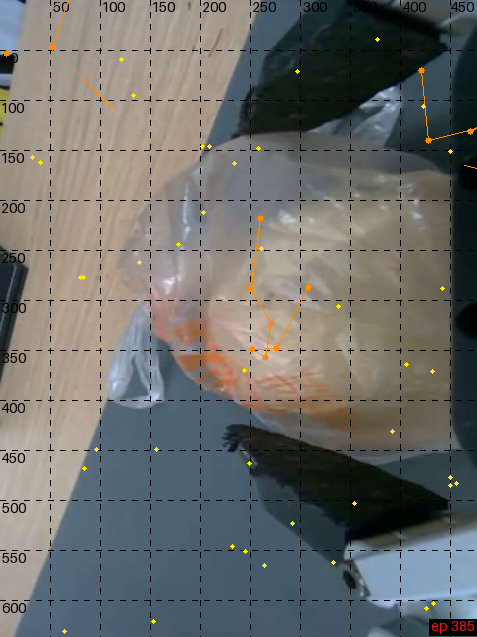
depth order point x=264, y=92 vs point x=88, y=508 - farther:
point x=88, y=508
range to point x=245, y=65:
0.141 m
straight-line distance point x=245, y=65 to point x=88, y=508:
0.263 m
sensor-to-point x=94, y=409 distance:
0.217 m
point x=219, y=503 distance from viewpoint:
0.155 m
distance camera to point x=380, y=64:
0.080 m
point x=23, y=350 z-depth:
0.280 m
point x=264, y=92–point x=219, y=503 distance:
0.164 m
